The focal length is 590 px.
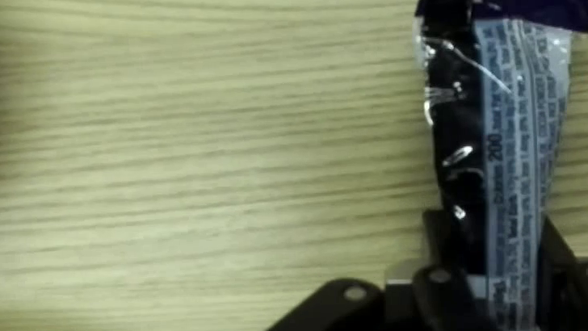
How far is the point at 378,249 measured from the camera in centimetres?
18.0

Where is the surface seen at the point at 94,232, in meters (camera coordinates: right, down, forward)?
(-0.060, 0.021, 0.189)

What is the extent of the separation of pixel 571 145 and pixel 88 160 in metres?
0.144

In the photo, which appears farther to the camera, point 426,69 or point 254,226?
point 254,226

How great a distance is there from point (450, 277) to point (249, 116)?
3.20 inches

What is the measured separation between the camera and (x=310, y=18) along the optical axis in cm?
17.3

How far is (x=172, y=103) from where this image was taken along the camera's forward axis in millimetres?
180

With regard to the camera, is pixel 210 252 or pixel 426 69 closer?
pixel 426 69

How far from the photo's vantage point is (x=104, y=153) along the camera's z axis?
185 mm

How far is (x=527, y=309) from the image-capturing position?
0.138 metres

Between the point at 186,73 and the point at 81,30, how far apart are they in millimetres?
31

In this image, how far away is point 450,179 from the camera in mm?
142

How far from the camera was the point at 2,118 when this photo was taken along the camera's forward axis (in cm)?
18.7

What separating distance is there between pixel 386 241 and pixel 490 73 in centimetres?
6.6

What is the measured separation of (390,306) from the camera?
123mm

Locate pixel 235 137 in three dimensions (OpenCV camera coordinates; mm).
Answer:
(-17, -8, 180)

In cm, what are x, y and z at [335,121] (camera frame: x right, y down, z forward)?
(1.2, -1.3, 17.6)

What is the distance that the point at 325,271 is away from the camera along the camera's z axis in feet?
0.599

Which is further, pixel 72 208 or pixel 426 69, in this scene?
pixel 72 208

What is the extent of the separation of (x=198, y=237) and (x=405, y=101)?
7.5 centimetres

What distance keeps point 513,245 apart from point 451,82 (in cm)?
4.2
